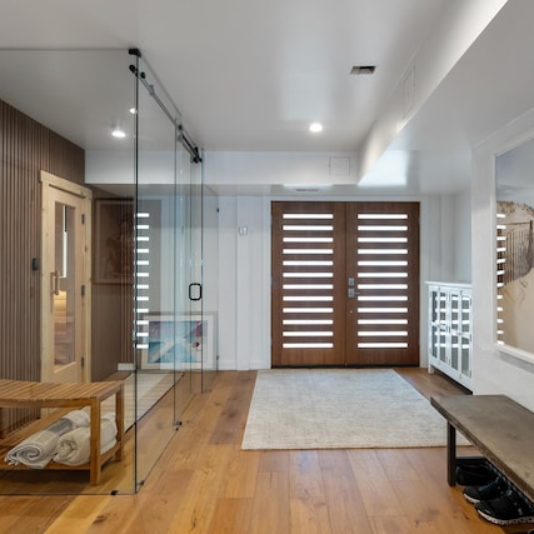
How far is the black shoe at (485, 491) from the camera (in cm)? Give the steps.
Edges: (464, 497), (508, 482)
True span across the view ≈ 23.6 cm
Span in pixels = √((508 - 464)² + (497 - 482)²) = 46 px
Focal length ≈ 440 px
Distance = focal length × true span / span in pixels = 440 × 23.6 / 46 = 225.7 cm
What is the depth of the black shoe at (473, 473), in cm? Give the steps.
Edges: (455, 474), (497, 474)
True span across the view ≈ 23.6 cm
Span in pixels = 497 - 455 = 42 px
Distance = focal length × true span / span in pixels = 440 × 23.6 / 42 = 247.2 cm
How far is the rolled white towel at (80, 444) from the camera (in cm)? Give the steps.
Edges: (52, 459), (117, 429)
True span across the view ≈ 38.8 cm
Span in pixels = √((117 - 52)² + (459 - 429)²) = 72 px
Distance = focal length × true span / span in pixels = 440 × 38.8 / 72 = 237.1 cm
